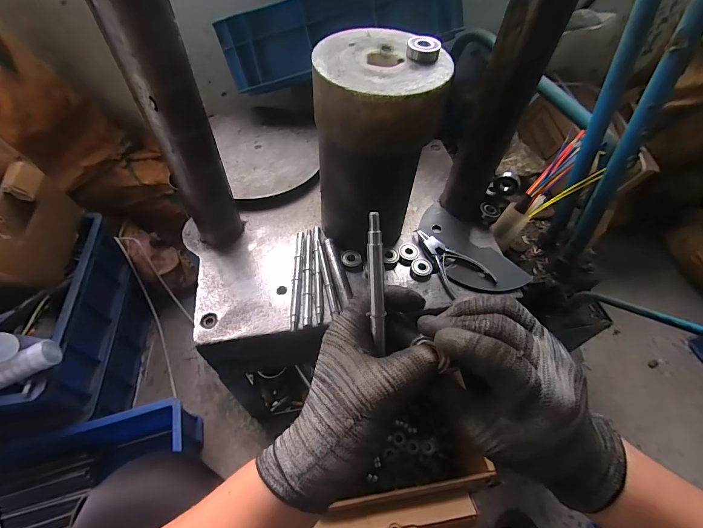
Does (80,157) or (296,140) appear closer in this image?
(296,140)

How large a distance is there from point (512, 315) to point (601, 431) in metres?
0.111

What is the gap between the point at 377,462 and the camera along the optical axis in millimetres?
719

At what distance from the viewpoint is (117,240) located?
83.7 cm

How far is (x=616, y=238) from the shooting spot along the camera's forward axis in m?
1.148

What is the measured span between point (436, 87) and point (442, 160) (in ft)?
1.167

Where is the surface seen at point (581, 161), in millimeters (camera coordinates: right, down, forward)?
(365, -162, 543)

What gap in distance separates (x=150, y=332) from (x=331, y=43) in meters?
0.847

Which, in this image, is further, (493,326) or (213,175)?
(213,175)

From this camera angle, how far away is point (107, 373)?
2.387ft

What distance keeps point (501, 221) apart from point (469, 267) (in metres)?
0.158

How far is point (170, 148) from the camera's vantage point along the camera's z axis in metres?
0.389

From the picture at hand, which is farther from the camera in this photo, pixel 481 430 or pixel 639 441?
pixel 639 441

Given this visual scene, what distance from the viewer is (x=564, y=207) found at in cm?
60.6

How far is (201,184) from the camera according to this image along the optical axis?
44.6cm

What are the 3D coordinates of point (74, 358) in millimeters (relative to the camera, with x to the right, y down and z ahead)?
(-517, 177, 639)

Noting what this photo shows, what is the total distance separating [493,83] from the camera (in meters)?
0.412

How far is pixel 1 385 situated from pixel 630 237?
63.83 inches

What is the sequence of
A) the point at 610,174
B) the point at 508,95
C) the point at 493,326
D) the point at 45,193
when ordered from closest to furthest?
the point at 493,326 < the point at 508,95 < the point at 610,174 < the point at 45,193

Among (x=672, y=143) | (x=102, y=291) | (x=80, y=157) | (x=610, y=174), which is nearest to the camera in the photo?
(x=610, y=174)

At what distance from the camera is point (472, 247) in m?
0.538

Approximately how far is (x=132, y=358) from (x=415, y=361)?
2.808ft

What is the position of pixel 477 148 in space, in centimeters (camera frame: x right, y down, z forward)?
(17.9, -16.5, 48.6)
